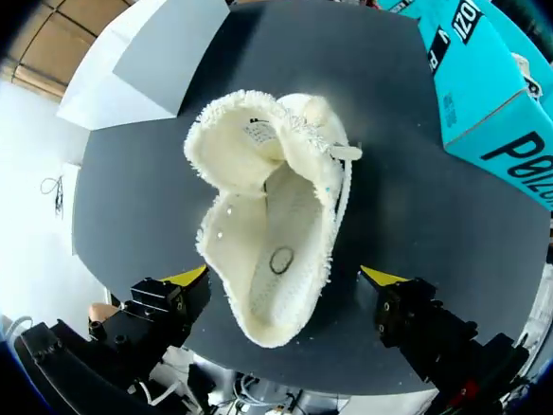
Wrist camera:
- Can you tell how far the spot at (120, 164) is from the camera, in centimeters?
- 29.3 centimeters
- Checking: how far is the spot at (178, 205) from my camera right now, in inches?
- 9.9 inches
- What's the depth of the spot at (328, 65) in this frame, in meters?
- 0.218 meters
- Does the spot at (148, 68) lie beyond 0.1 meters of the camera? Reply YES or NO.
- YES
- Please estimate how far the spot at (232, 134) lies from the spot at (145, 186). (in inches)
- 9.9 inches
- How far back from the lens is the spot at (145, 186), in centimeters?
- 27.1 centimeters
